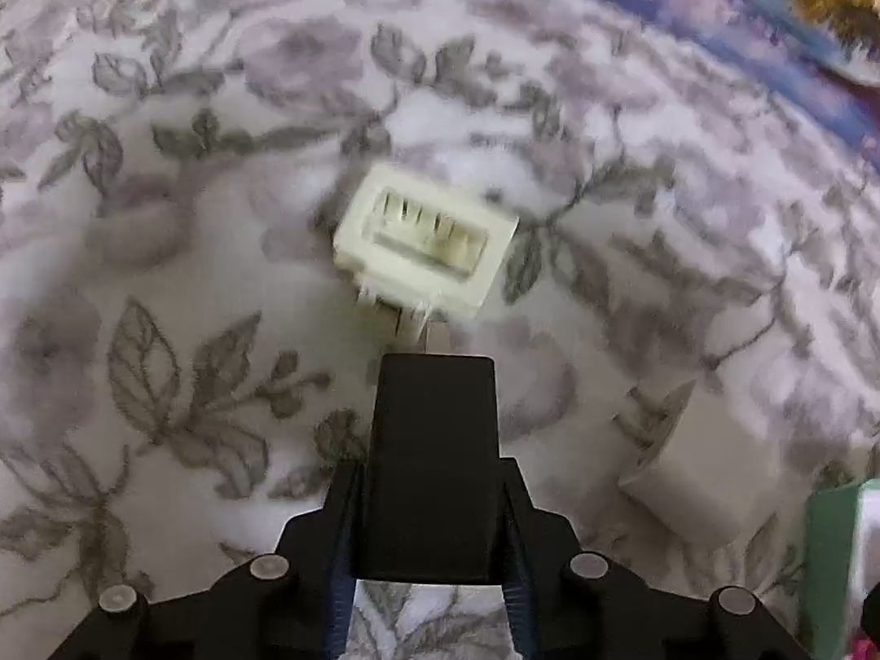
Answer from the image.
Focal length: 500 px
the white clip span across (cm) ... 5.0
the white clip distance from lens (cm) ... 15.3
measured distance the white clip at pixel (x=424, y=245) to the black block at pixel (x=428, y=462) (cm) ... 7.5
